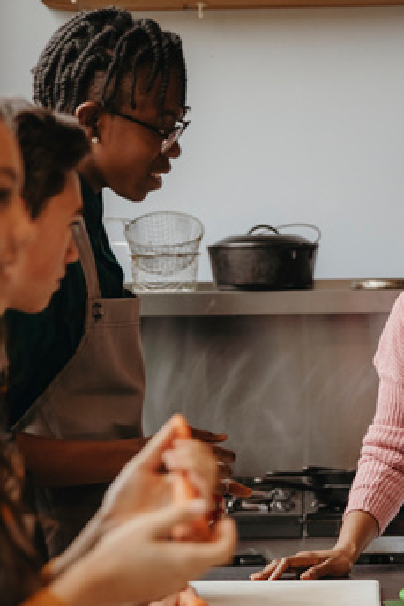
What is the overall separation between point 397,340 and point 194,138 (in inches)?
50.8

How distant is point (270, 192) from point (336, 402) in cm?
59

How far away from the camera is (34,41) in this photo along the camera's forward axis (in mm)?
3322

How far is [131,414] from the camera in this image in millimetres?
2052

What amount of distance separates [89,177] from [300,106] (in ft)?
4.60

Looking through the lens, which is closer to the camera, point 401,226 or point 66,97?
point 66,97

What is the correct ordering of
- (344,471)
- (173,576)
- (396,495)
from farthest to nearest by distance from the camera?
1. (344,471)
2. (396,495)
3. (173,576)

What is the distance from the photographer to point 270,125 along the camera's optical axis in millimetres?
3281

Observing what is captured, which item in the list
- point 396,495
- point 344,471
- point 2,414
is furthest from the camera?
point 344,471

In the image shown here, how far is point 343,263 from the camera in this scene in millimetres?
3276

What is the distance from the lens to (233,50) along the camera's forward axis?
3281mm

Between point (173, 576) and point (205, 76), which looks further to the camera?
point (205, 76)

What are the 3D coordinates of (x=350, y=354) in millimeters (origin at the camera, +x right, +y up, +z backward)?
(389, -137, -3205)

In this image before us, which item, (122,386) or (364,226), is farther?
(364,226)

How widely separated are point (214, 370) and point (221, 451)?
1.48m

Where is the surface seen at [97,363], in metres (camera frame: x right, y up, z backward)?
(-0.17, -0.10, -1.97)

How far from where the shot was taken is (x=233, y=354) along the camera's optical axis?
3.21m

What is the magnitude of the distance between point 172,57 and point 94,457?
2.30 ft

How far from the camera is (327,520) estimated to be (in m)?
2.49

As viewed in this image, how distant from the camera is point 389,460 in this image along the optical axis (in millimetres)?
2055

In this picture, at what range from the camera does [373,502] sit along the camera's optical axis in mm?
1967

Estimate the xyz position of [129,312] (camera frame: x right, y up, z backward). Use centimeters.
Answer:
(-12, -2, -202)

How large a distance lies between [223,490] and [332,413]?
156 centimetres
